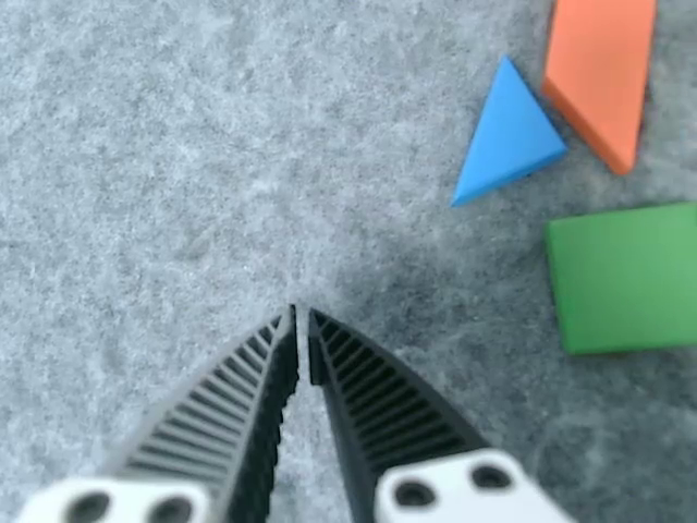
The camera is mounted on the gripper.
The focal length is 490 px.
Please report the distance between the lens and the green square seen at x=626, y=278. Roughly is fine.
approximately 4 inches

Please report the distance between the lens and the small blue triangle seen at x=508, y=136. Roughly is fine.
approximately 5 inches

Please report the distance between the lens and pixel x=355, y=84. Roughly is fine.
approximately 6 inches

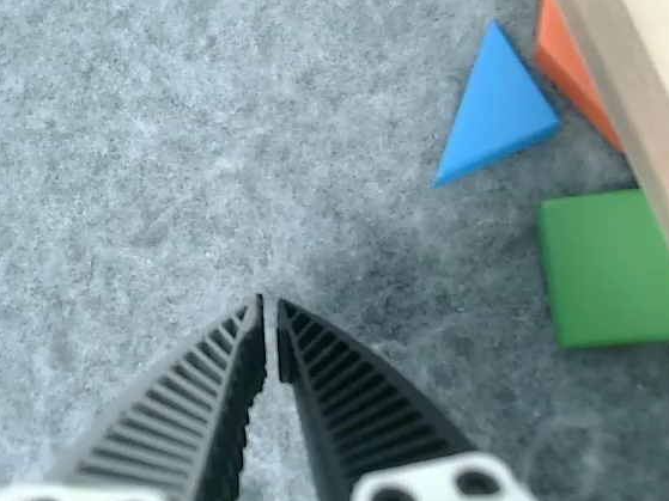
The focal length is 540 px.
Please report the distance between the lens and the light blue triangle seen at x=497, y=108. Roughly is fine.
approximately 5 inches

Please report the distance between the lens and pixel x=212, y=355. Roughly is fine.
approximately 4 inches

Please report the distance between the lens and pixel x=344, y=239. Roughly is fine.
approximately 6 inches

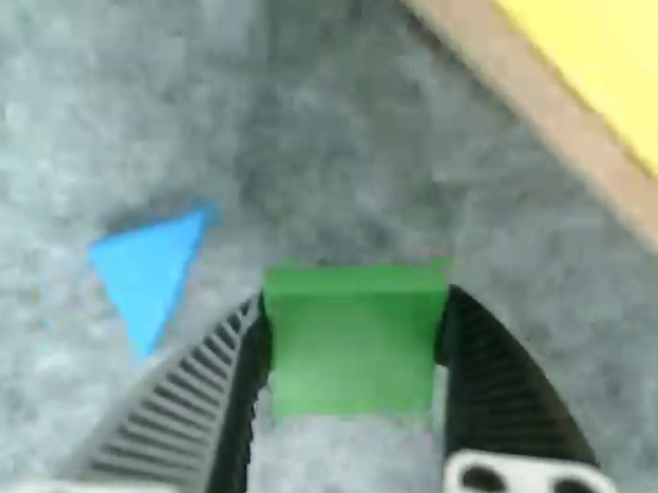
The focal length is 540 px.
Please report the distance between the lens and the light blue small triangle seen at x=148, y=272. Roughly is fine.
approximately 5 inches

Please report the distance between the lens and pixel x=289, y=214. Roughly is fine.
approximately 5 inches

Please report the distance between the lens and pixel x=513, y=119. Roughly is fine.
approximately 5 inches

